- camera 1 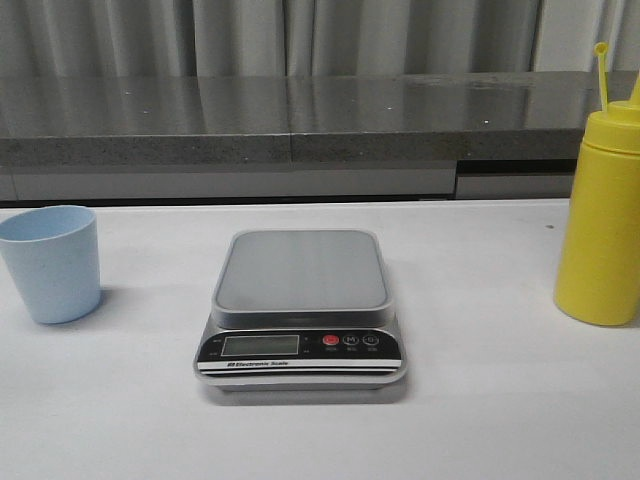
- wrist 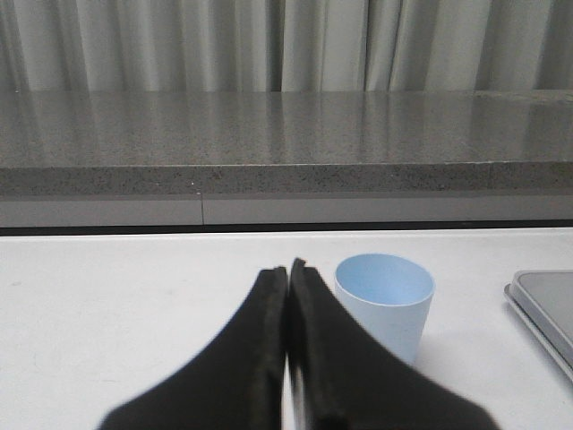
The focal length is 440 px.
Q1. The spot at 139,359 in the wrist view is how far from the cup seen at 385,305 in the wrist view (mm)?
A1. 213 mm.

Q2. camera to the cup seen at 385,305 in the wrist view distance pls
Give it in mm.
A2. 308 mm.

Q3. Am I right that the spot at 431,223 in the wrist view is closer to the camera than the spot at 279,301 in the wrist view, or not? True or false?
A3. False.

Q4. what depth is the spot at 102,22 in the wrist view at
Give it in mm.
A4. 1101 mm.

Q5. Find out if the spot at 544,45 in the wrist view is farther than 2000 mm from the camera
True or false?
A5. False.

